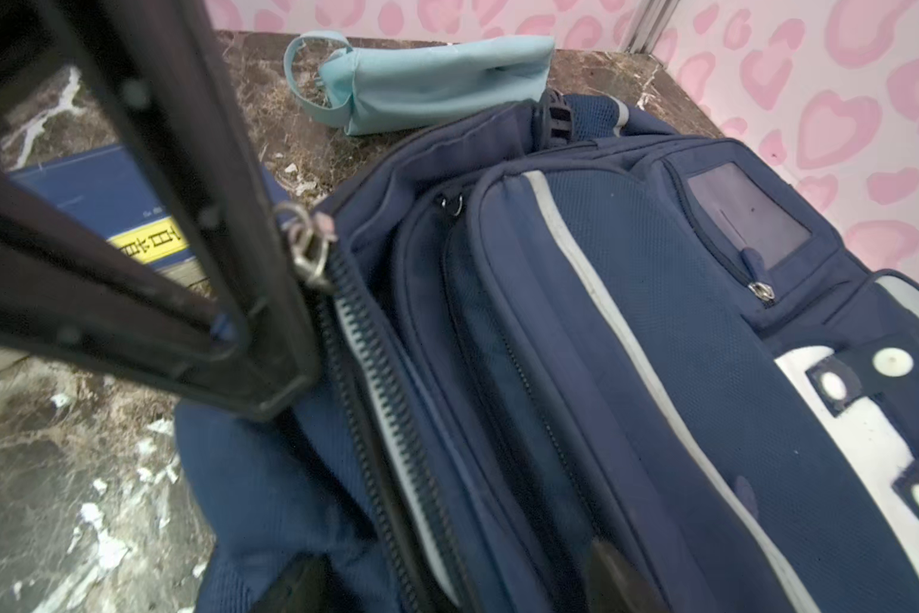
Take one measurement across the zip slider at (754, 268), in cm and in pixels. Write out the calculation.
True span ≈ 3.7 cm
Endpoints: (748, 246), (766, 306)
Span in pixels = sqrt((766 - 748)^2 + (306 - 246)^2) = 63 px
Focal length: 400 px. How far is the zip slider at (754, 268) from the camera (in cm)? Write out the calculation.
Depth = focal length * true span / span in pixels = 400 * 3.7 / 63 = 23.5 cm
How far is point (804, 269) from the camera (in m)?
0.264
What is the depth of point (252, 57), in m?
0.380
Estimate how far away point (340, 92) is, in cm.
30.8
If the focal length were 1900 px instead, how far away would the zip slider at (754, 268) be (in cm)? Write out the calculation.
Depth = focal length * true span / span in pixels = 1900 * 3.7 / 63 = 111.6 cm
